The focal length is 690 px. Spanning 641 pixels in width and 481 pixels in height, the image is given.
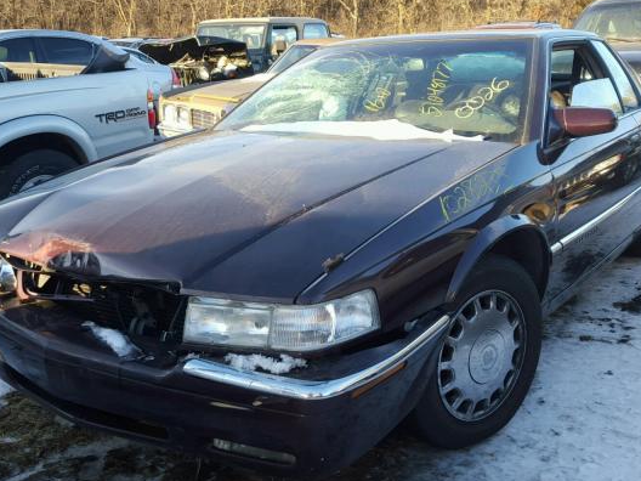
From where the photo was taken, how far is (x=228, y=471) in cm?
251

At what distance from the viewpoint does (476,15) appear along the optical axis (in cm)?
2595

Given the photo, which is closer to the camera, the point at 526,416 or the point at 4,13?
the point at 526,416

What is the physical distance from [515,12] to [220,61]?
1618cm

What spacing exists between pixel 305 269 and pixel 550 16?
26803 millimetres

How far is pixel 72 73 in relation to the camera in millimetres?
6006

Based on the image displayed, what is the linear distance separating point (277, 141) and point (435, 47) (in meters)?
0.98

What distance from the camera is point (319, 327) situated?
6.40ft

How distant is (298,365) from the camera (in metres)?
1.94

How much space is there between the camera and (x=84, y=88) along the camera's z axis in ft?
17.6

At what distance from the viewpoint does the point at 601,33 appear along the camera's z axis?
891 centimetres

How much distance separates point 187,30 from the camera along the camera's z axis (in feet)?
95.3

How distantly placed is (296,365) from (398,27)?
2475 cm

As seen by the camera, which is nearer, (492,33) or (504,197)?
(504,197)

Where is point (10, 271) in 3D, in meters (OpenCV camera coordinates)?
(-1.15, 0.12, 2.52)

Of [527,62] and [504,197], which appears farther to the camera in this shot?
[527,62]

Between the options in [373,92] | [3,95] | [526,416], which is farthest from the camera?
[3,95]

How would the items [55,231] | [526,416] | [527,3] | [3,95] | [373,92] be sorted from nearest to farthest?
[55,231], [526,416], [373,92], [3,95], [527,3]

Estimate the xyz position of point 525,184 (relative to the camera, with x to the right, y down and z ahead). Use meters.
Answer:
(0.81, -0.22, 2.74)

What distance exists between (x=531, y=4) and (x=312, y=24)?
553 inches

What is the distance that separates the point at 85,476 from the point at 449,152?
1.87 m

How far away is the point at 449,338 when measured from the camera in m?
2.47

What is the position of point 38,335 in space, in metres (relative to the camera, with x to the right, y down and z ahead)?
(-0.90, 0.30, 2.17)
